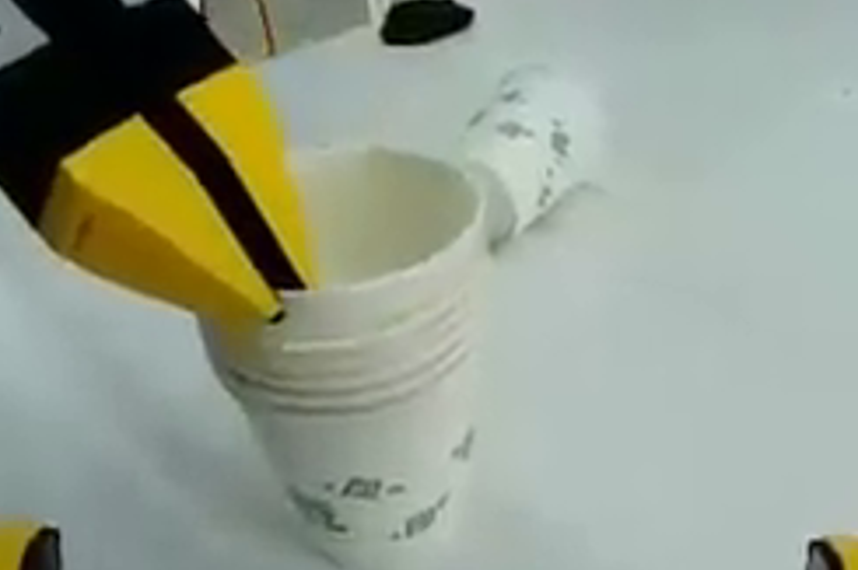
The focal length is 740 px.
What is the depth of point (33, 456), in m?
0.256
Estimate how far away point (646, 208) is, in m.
0.393
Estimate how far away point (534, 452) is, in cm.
24.9
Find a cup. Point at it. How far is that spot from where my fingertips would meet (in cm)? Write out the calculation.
Where the fingertips would meet: pixel (488, 491), depth ~ 12.8 cm
Cup: pixel (537, 145), depth ~ 35.2 cm
Forward = object depth - fingertip depth = 35.2 - 12.8 = 22.4 cm
Right of the fingertips ~ 4.2 cm
Down from the fingertips ~ -7.7 cm
Distance = sqrt(forward**2 + right**2 + down**2) = sqrt(22.4**2 + 4.2**2 + (-7.7)**2) = 24.1 cm
